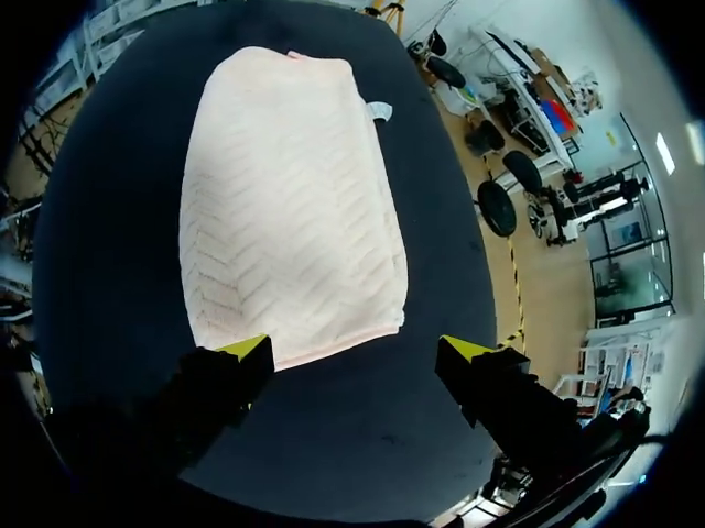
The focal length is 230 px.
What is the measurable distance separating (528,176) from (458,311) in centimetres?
109.0

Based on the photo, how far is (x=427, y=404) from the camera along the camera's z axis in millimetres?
223

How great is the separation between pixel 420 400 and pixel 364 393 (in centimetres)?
7.2

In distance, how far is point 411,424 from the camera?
0.210 m

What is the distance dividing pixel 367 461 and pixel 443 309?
0.198 meters

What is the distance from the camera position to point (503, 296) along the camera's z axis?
1384mm

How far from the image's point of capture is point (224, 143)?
7.18 inches

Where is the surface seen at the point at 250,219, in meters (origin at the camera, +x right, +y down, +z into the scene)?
(-0.093, -0.037, 0.185)

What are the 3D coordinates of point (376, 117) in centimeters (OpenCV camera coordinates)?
(2.4, -19.2, 26.5)

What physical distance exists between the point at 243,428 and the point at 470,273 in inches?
12.53

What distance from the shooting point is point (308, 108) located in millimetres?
229

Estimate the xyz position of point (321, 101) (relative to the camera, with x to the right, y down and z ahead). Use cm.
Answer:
(-4.6, -20.0, 23.7)

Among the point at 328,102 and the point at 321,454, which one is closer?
the point at 321,454

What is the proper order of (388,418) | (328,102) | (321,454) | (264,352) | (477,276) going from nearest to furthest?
(264,352) < (321,454) < (388,418) < (328,102) < (477,276)

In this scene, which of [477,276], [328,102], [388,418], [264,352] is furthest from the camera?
[477,276]

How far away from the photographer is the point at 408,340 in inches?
9.03

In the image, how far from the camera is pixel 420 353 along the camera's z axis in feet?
0.761

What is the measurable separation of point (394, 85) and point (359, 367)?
0.423 metres

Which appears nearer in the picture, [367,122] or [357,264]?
[357,264]

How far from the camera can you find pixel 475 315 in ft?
0.894

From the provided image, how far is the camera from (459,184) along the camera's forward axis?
31.2 cm

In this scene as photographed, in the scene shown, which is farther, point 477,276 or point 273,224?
point 477,276

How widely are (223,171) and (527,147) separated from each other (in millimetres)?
3301
